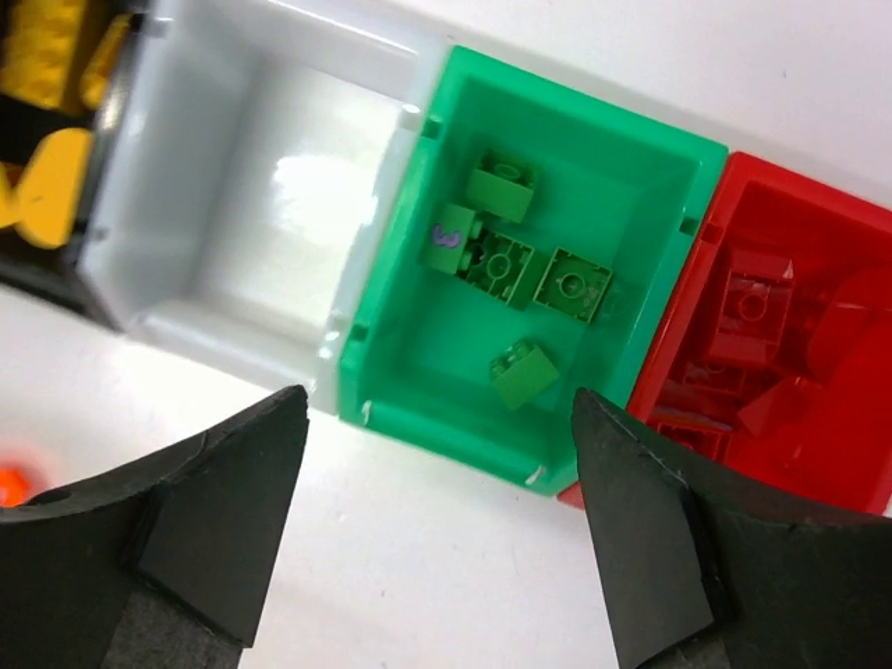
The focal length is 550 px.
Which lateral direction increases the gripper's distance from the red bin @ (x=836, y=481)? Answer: Left
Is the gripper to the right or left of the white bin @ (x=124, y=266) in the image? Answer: Right
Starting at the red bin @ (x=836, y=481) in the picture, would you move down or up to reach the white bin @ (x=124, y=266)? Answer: Up
